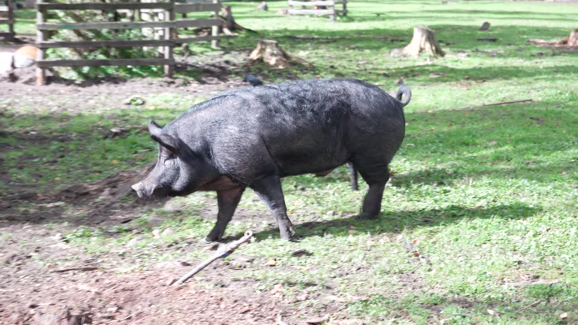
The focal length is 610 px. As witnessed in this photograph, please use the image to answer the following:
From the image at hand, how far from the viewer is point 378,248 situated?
564cm

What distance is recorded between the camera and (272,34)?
22.0 meters

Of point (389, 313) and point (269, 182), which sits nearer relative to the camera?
point (389, 313)

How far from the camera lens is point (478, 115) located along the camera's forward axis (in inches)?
433

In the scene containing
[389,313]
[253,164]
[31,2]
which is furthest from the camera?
[31,2]

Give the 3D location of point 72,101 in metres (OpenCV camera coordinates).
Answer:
(-4.11, -1.15, 11.48)

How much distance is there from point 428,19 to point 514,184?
22.8m

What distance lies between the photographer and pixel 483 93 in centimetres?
1285

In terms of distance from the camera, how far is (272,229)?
626 centimetres

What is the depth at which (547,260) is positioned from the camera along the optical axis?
5293 millimetres

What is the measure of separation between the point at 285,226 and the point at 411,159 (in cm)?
331

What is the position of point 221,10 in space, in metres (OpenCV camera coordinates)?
(-2.40, -5.46, 21.73)

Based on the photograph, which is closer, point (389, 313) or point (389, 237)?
point (389, 313)

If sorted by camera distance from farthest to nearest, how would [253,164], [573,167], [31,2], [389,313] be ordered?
[31,2] > [573,167] > [253,164] > [389,313]

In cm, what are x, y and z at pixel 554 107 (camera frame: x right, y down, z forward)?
(503, -105, 1150)

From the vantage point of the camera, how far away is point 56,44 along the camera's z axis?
1242 centimetres

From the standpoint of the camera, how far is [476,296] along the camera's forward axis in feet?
15.5

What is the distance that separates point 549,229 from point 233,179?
3.11m

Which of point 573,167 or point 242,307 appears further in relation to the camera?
point 573,167

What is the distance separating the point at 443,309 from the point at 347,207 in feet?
7.97

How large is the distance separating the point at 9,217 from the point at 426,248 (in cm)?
439

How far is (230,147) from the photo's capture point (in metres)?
5.45

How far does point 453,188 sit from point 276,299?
3443 millimetres
